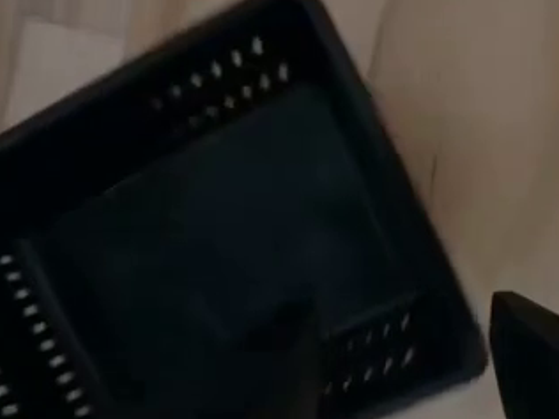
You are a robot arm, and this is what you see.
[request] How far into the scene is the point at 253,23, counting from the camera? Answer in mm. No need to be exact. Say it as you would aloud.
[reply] One hundred sixty-one millimetres.
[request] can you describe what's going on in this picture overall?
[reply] a dark plastic basket with rows of small holes in its sides sits on a light wooden surface, seen from above. the picture is dim and a bit blurry, and dark shapes that may be parts of the gripper show along the bottom and right edges.
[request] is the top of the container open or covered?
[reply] the top is open, so you can see down into it.
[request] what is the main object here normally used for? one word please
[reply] storage
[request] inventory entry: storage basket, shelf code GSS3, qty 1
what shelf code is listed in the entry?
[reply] shelf code GSS3
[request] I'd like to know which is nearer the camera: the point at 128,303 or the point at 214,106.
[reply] The point at 214,106.
